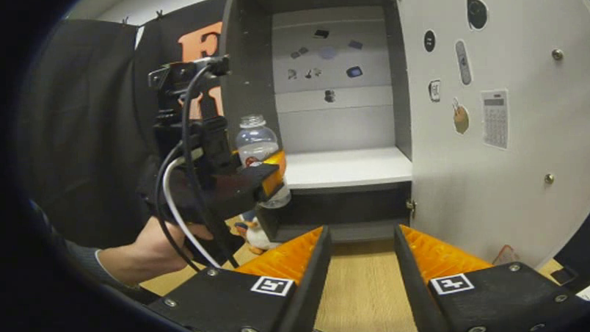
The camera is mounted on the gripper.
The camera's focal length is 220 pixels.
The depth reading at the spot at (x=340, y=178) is 0.510m.
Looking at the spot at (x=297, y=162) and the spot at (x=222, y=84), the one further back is the spot at (x=297, y=162).
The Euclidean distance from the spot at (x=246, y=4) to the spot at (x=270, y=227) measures 0.732m.
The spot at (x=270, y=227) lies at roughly 0.669m from the camera.
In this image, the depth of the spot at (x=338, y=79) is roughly 0.718m.
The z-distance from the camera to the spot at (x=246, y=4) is 0.416m.
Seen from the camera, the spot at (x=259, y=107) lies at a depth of 0.655m.
